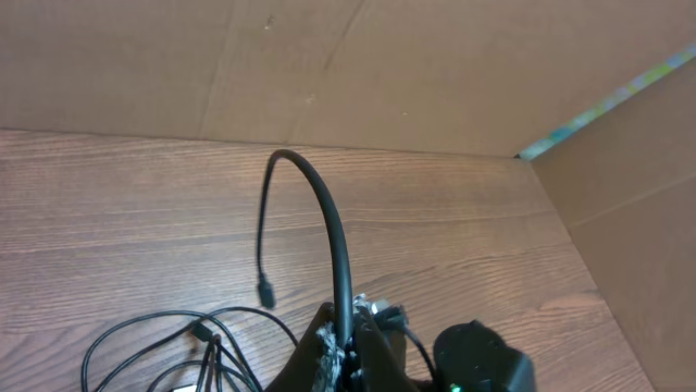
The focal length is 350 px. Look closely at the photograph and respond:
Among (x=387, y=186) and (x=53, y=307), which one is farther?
(x=387, y=186)

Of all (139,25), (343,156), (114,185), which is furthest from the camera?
(343,156)

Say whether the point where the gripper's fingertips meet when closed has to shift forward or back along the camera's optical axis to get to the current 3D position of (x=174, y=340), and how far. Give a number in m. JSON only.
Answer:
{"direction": "forward", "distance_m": 0.315}

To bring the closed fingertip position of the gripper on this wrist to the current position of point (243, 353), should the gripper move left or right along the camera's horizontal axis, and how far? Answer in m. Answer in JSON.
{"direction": "left", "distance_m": 0.131}

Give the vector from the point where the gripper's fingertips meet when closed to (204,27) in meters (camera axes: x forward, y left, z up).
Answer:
(0.292, 0.158, 0.220)

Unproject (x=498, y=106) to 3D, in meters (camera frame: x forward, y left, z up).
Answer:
(0.710, -0.301, 0.182)

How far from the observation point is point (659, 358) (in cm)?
76.4

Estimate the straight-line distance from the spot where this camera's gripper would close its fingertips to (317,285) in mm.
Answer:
444

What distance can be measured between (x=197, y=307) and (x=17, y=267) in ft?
0.618

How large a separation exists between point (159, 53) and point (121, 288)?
27.4cm

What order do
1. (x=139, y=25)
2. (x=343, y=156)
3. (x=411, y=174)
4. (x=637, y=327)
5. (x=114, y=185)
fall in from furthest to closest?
(x=637, y=327)
(x=411, y=174)
(x=343, y=156)
(x=114, y=185)
(x=139, y=25)

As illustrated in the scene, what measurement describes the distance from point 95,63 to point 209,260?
0.869 feet

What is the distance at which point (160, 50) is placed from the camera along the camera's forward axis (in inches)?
15.60

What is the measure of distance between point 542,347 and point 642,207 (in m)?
0.410

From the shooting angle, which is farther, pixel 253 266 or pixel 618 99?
pixel 618 99

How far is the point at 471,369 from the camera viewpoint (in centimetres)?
26.4

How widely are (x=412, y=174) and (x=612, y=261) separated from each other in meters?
0.542

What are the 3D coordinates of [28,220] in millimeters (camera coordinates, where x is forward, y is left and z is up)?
(399, 366, -27)

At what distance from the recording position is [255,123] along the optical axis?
0.554 m

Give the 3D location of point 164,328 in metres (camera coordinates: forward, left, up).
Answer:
(0.411, 0.216, -0.154)

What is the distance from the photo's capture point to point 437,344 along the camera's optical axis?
29.2cm

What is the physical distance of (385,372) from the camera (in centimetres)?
6.0

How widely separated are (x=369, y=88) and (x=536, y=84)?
13.94 inches

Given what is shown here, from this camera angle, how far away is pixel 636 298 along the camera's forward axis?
79.6cm

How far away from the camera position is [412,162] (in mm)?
763

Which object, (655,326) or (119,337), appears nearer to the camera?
(119,337)

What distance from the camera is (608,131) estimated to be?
850mm
